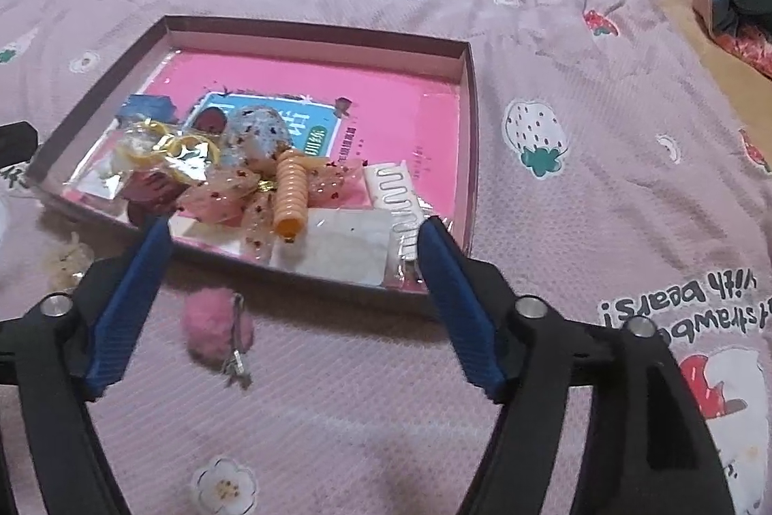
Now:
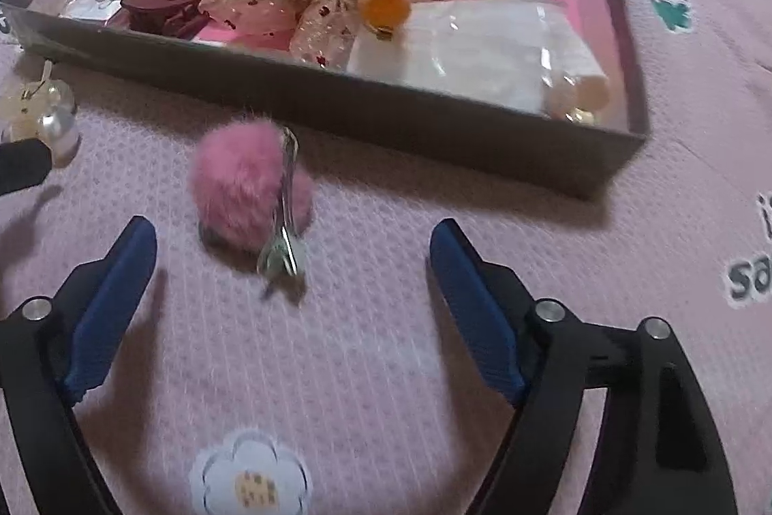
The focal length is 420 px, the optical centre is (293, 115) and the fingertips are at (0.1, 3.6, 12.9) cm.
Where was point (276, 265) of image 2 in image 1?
[232, 368]
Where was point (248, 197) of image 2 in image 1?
[214, 335]
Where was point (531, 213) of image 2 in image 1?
[392, 334]
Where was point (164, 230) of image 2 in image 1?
[165, 348]
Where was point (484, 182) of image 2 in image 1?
[362, 316]
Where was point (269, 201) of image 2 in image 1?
[226, 337]
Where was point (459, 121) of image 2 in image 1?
[336, 289]
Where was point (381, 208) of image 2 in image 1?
[296, 334]
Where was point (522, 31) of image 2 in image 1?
[376, 235]
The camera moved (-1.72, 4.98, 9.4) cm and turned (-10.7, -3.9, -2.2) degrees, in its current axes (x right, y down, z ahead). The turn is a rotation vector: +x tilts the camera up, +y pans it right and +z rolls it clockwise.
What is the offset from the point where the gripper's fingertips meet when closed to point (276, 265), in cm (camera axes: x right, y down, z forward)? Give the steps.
In image 1: (232, 368)
Lens distortion: too large to triangulate
Estimated depth ≈ 11.3 cm
Right of the camera ≈ -0.5 cm
Down from the camera ≈ 4.2 cm
Offset = (right, down, depth) − fingertips = (-0.5, 4.2, 11.3) − (0.1, 3.6, 12.9) = (-0.6, 0.6, -1.6) cm
Would closing now pinch that exact spot? yes
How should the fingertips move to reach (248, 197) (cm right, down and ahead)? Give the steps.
In image 1: (214, 335)
Lens distortion: too large to triangulate
Estimated depth ≈ 11.5 cm
Right of the camera = (x − centre x) × depth ÷ focal length = (248 − 293) × 11.5 ÷ 420 = -1.2 cm
Down from the camera = (y − centre y) × depth ÷ focal length = (197 − 115) × 11.5 ÷ 420 = 2.2 cm
Offset = (right, down, depth) − fingertips = (-1.2, 2.2, 11.5) − (0.1, 3.6, 12.9) = (-1.3, -1.4, -1.4) cm
Would closing now pinch that exact spot? maybe
